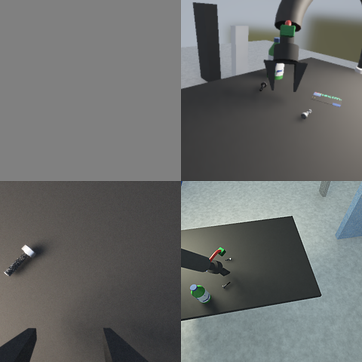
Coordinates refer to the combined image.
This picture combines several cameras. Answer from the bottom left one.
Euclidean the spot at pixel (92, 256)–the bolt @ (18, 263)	0.081 m
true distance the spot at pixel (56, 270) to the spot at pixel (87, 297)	0.046 m
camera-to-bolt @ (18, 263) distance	0.169 m
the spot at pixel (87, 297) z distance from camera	0.175 m
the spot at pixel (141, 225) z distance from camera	0.196 m
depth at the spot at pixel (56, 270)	0.180 m
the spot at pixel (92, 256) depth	0.185 m
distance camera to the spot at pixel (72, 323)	0.169 m
